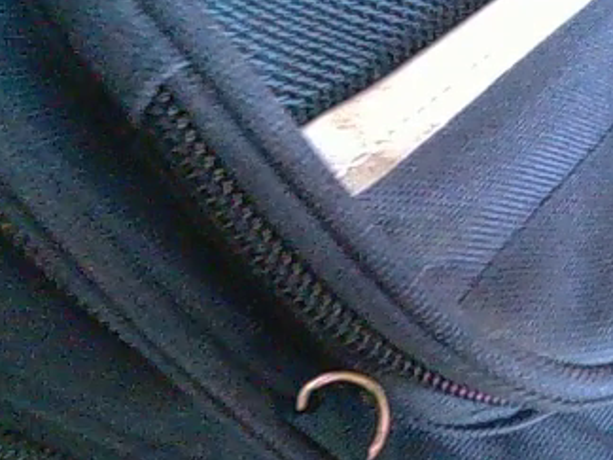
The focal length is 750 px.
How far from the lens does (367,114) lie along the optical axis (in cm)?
9.5

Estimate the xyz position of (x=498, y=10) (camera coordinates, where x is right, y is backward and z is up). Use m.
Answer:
(0.029, -0.111, 0.033)

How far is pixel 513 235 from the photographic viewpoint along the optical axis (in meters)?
0.102

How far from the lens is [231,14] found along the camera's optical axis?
92mm

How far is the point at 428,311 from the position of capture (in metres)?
0.089

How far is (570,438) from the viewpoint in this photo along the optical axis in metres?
0.110

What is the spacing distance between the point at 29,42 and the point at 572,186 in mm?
76

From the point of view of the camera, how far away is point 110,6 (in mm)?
83

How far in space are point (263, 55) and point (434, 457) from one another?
5.6 cm

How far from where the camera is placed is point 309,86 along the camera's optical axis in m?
0.094

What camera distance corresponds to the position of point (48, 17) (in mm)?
87

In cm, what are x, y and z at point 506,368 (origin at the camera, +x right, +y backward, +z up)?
(2.6, -9.3, -1.8)

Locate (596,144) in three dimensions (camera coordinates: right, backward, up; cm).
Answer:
(4.7, -11.6, 1.4)

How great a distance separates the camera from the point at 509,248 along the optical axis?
101 mm

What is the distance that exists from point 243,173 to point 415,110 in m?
0.028
